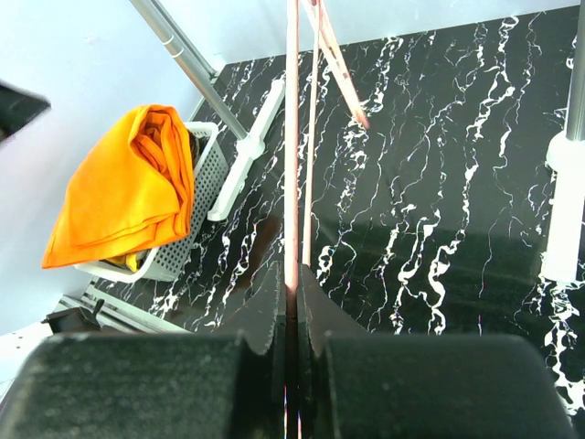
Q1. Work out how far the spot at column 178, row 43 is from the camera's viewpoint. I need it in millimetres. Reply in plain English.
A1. Depth: 573 mm.

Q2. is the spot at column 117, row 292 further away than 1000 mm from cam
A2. No.

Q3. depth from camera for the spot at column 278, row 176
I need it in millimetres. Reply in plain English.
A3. The camera is 707 mm from the spot at column 278, row 176.

